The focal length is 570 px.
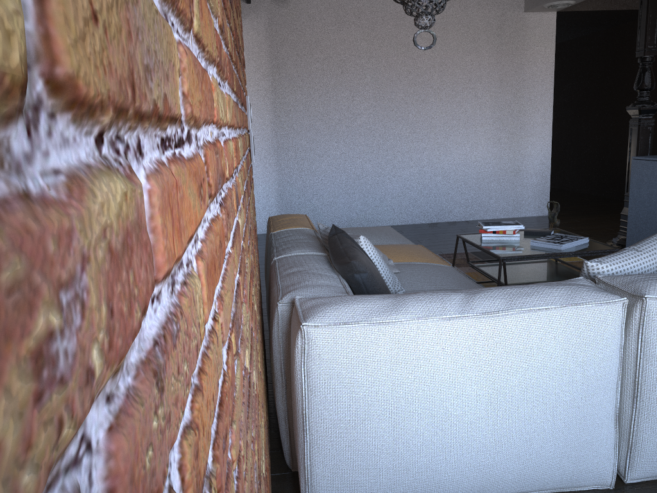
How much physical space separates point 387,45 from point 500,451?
5641mm

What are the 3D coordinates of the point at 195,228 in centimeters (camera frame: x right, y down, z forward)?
(-8, -1, 34)

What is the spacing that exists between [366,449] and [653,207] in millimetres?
4034

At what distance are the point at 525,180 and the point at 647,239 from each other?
5094 mm

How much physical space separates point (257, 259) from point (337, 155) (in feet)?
14.9

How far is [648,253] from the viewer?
2.10 m

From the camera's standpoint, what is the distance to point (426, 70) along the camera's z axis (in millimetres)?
6637

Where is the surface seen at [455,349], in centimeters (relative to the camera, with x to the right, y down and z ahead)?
(38, 29, 168)

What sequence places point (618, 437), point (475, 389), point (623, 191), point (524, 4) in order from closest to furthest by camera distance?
point (475, 389), point (618, 437), point (524, 4), point (623, 191)

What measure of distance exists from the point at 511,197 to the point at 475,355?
5.77 metres

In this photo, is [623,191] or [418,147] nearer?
[418,147]

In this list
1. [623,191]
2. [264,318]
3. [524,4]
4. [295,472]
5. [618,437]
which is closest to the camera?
[618,437]

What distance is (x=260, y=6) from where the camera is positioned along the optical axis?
6284 millimetres

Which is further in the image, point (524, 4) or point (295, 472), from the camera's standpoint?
point (524, 4)

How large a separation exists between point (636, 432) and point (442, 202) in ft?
17.4

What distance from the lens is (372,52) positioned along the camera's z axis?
6.52 m

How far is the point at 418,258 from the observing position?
346 centimetres

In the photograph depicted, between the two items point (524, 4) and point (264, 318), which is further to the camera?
point (524, 4)

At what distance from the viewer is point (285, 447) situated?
2036mm

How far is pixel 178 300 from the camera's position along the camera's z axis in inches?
11.1

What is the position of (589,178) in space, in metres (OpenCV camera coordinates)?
(4.07, -1.11, 8.88)

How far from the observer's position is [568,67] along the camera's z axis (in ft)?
30.4

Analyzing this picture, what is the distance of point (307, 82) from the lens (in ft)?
21.4
